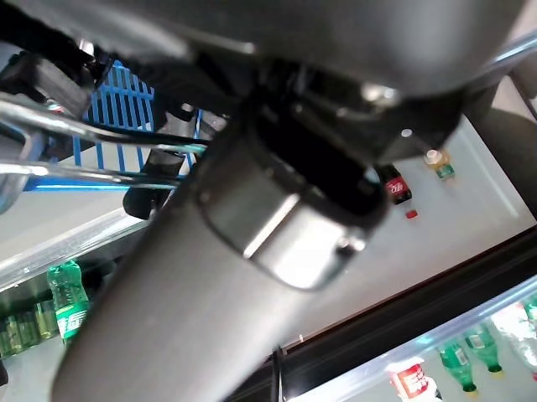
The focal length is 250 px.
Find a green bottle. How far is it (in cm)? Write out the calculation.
Location: (456, 362)
Edges: (451, 374), (470, 364)
Size in the image = √((470 − 451)² + (374 − 364)²) = 21 px
Real size ≈ 5.0 cm
Depth = focal length × real size / size in the image = 250 × 5.0 / 21 = 59.5 cm
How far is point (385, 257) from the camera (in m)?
0.685
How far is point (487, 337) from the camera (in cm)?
56.6
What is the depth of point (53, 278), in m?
0.511
